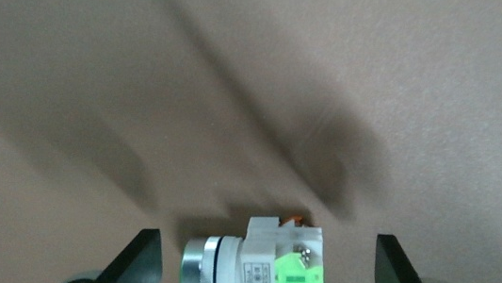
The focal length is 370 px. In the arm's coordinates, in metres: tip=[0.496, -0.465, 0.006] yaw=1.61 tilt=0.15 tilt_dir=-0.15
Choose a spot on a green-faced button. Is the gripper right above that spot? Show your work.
Green-faced button: at (270, 277)
Going straight down, the gripper lands at: (269, 254)
Offset right in the picture ≈ 0.003 m
Offset up in the picture ≈ 0.002 m
Picture right, in the arm's axes = (cos(yaw), sin(yaw)) = (cos(1.61), sin(1.61)) = (-0.039, 0.999)
Picture up, in the arm's axes = (-sin(yaw), cos(yaw)) = (-0.999, -0.039)
Move = offset right * picture right + offset up * picture up = 0.003 * (-0.039, 0.999) + 0.002 * (-0.999, -0.039) = (-0.002, 0.003) m
Goal = tip + move = (0.496, -0.465) + (-0.002, 0.003) = (0.494, -0.462) m
Length of the move = sqrt((-0.002)^2 + 0.003^2) = 0.004 m
Lined up (within 0.02 m)? 0.004 < 0.02, so yes
